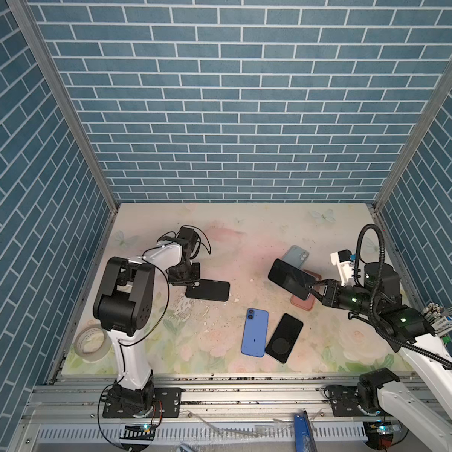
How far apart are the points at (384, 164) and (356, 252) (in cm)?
62.8
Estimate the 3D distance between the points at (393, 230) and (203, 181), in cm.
82.8
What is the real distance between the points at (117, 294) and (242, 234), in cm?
66.2
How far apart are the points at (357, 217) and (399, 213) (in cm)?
15.9
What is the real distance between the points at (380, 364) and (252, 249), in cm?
55.4
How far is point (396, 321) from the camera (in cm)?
54.1
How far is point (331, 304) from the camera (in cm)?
64.8
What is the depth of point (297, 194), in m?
1.235
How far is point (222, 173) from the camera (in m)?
1.135
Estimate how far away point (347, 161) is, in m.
1.101
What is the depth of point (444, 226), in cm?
88.6
